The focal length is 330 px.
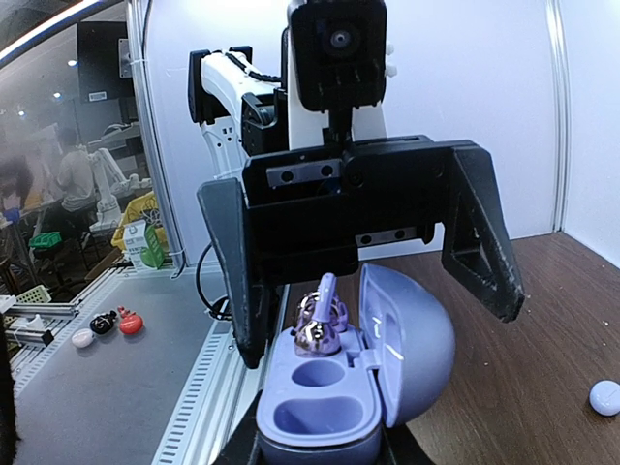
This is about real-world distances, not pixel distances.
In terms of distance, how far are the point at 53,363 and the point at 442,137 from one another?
932 mm

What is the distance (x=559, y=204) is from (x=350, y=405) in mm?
914

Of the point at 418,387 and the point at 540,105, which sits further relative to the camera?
the point at 540,105

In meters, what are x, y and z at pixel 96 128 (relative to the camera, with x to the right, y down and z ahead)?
(-0.587, -0.275, 0.721)

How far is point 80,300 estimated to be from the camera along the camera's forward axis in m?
0.676

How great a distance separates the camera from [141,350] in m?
0.491

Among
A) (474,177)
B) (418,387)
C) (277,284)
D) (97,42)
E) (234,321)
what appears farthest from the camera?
(97,42)

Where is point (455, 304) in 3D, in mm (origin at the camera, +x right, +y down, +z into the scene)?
(239, 125, 512)

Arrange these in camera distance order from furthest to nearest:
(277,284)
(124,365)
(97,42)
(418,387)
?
(97,42)
(124,365)
(277,284)
(418,387)

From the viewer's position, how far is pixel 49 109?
7.957 feet

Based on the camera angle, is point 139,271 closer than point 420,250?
No

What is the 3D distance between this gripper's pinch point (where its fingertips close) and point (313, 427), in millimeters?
20

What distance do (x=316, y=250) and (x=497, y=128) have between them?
701 millimetres

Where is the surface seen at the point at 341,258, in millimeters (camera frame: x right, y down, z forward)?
(14, 15, 173)

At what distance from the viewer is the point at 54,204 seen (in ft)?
8.271

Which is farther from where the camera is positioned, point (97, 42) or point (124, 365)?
point (97, 42)

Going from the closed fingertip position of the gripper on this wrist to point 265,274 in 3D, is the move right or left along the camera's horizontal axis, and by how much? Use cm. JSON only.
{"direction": "left", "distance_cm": 2.7}

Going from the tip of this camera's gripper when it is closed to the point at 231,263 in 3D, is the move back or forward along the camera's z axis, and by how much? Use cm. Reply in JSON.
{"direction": "forward", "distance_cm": 2.1}

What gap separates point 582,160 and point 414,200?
764 millimetres

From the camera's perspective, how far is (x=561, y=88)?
604 mm

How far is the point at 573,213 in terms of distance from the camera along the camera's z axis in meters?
0.667

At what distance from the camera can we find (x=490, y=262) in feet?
0.372

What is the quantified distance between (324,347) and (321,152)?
0.101m

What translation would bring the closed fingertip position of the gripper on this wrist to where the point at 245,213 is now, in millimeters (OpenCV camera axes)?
(-30, -61, 39)

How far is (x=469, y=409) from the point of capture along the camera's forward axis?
0.314 metres

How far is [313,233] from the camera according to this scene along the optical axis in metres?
0.169

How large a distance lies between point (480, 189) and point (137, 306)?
71.0cm
